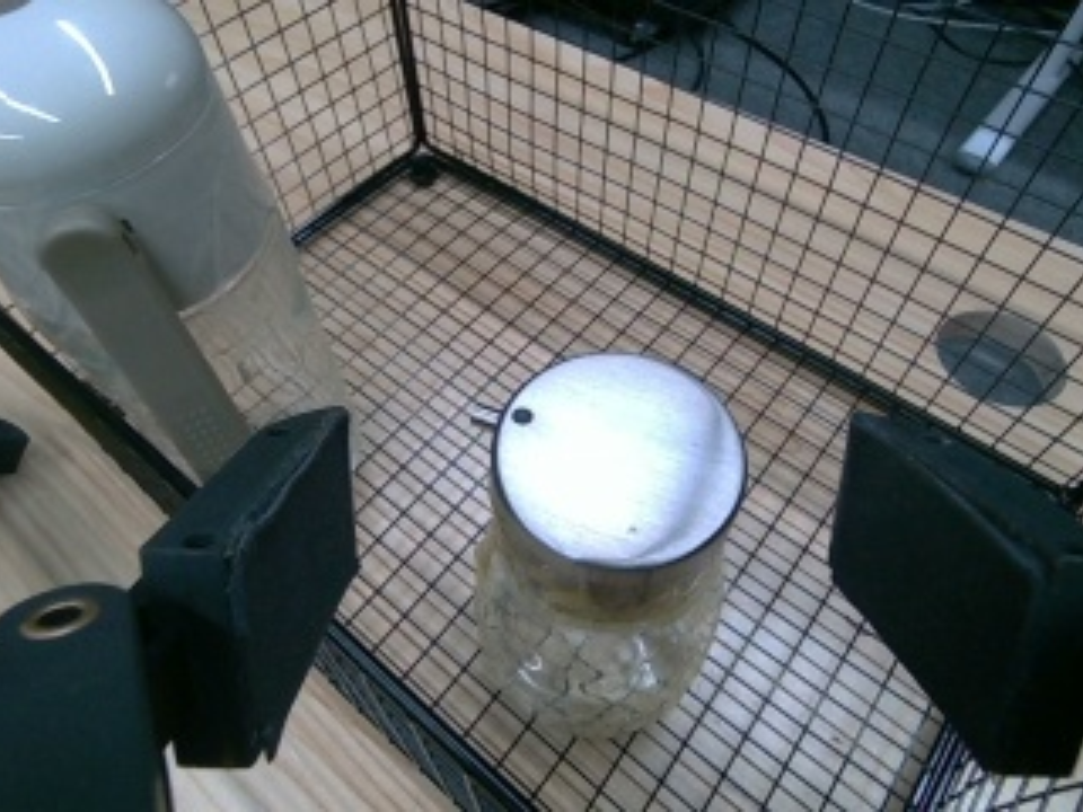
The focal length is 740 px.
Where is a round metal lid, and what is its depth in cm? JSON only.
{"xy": [617, 465], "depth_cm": 14.3}
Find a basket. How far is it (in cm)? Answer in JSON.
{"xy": [475, 208], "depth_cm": 35.3}
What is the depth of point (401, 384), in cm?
29.3
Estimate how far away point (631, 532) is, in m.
0.135
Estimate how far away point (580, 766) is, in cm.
21.3
